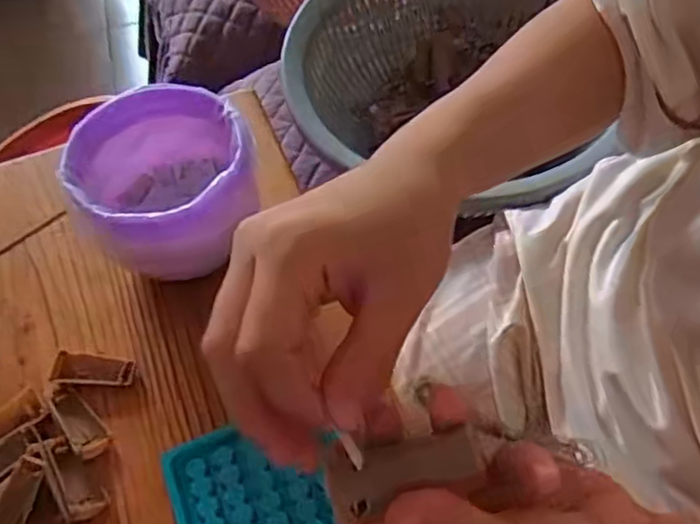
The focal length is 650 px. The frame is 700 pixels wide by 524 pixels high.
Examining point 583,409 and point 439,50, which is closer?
point 583,409

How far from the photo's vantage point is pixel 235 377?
0.657 feet

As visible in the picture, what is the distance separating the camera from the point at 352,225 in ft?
0.690

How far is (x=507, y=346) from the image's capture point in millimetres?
392

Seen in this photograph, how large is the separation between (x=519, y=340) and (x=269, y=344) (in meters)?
0.234

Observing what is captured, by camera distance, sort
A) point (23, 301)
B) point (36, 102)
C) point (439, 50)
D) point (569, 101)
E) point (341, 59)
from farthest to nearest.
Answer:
1. point (36, 102)
2. point (341, 59)
3. point (439, 50)
4. point (23, 301)
5. point (569, 101)

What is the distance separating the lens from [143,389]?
39.1cm

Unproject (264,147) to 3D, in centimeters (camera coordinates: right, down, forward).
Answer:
(-6.3, -8.5, 48.1)

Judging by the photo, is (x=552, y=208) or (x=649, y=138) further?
(x=552, y=208)

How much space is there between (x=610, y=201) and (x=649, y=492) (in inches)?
6.74

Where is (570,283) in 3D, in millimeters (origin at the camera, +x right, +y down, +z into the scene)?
(130, 13, 385)

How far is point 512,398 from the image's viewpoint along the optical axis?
1.277 feet

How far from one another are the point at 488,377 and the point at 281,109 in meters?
0.391

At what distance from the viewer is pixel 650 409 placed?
1.064 ft

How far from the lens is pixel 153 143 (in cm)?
43.2

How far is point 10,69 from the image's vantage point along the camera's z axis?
55.50 inches

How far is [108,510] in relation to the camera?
0.351 metres

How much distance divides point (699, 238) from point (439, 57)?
1.083ft

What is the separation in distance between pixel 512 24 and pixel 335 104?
19.0 centimetres

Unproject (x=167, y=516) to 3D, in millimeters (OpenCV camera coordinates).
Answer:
(-98, 137, 350)

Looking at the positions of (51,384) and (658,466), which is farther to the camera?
(51,384)

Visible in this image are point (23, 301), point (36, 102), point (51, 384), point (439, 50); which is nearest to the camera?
point (51, 384)

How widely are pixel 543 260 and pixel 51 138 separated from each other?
65.4cm
